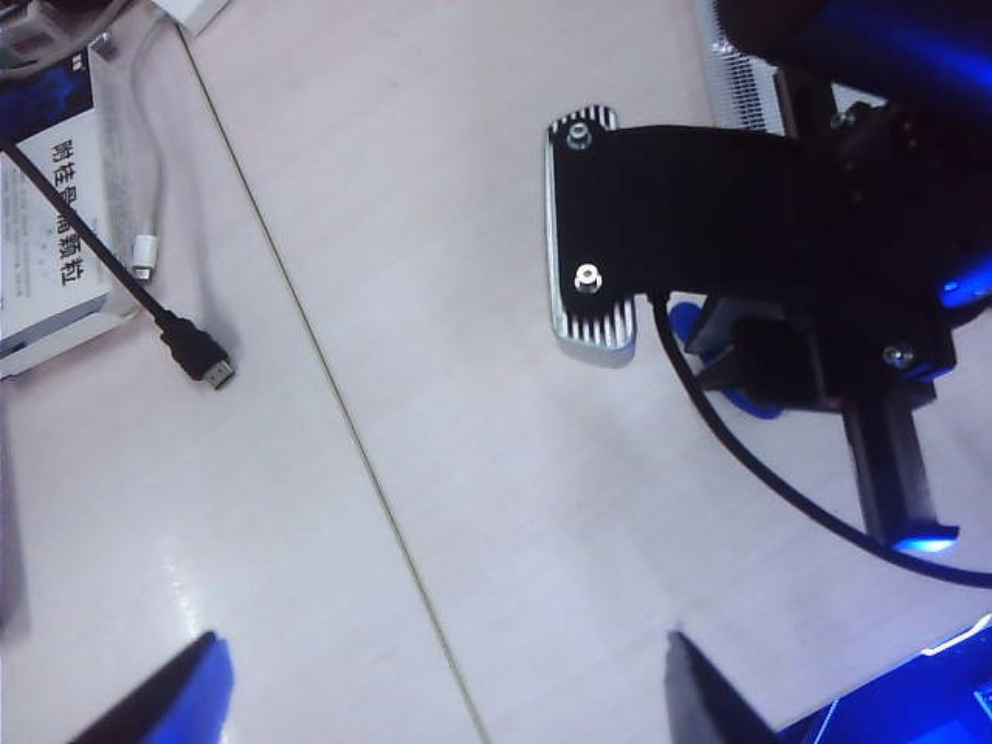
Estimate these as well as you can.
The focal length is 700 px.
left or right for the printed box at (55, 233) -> left
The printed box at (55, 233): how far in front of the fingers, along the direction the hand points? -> 30.7 centimetres
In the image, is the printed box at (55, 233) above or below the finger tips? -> above
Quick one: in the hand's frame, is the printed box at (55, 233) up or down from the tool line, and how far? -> 4.0 centimetres down
